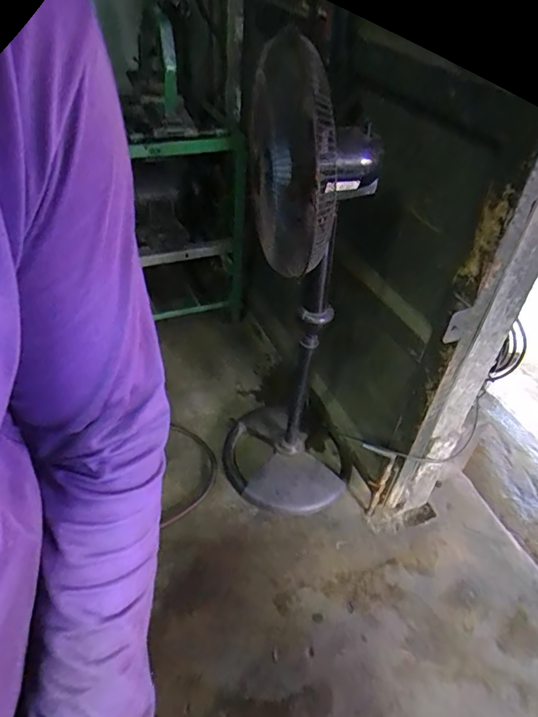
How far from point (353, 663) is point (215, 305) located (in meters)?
1.320

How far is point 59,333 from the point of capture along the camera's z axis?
23.6 centimetres

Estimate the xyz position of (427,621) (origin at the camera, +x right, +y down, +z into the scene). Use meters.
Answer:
(0.399, 0.666, 1.218)

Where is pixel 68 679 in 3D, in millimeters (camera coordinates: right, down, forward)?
(-126, 202, 304)

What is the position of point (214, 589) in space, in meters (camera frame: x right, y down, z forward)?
(-0.141, 0.598, 1.246)

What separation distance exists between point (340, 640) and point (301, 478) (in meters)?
0.435

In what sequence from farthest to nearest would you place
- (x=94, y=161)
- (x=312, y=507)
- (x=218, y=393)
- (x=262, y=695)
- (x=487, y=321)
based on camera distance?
(x=218, y=393) → (x=312, y=507) → (x=262, y=695) → (x=487, y=321) → (x=94, y=161)

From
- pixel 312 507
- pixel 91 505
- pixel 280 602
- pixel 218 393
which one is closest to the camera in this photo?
pixel 91 505

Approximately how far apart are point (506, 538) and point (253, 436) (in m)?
0.819

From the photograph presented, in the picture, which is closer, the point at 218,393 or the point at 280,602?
the point at 280,602

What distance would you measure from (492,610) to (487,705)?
0.220 meters

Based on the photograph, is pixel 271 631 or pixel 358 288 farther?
pixel 358 288

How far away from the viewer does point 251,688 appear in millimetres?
1099

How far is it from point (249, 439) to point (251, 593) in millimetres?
481

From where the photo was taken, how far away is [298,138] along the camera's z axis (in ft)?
2.775

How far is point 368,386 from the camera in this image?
4.682 feet

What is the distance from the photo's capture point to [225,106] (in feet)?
6.386

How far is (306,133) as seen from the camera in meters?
0.809

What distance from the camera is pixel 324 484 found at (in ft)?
4.695

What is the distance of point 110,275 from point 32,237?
0.189ft

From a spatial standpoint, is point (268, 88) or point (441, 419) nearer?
point (268, 88)

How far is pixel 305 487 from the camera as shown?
4.678ft

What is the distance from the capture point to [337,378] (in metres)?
1.600
